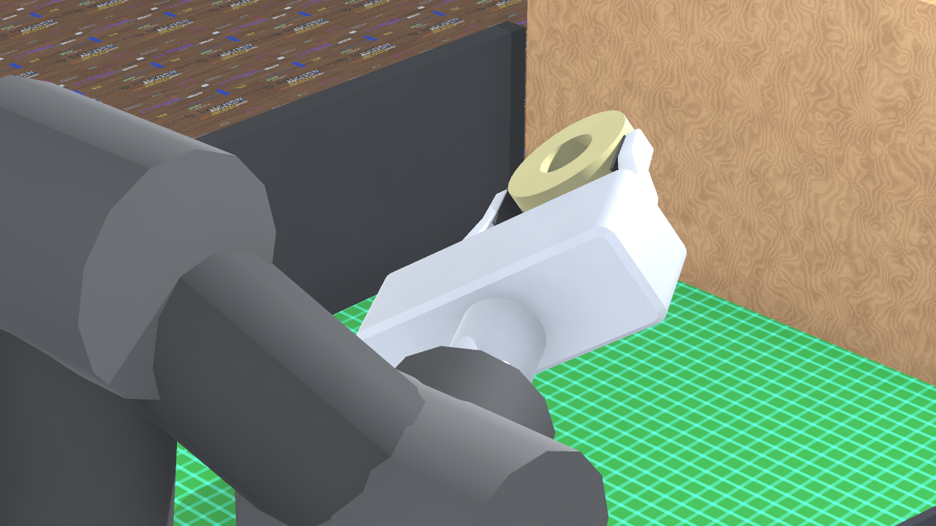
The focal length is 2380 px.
[INFO] viewer distance to the spot at 262,162: 6 ft
[INFO] the spot at 168,126 distance from viewpoint: 13 ft
[INFO] est. distance the spot at 262,162 to the spot at 235,499: 1 ft
[INFO] camera range to the spot at 235,499: 5 ft
[INFO] distance between the spot at 540,286 and the spot at 916,474: 2 ft
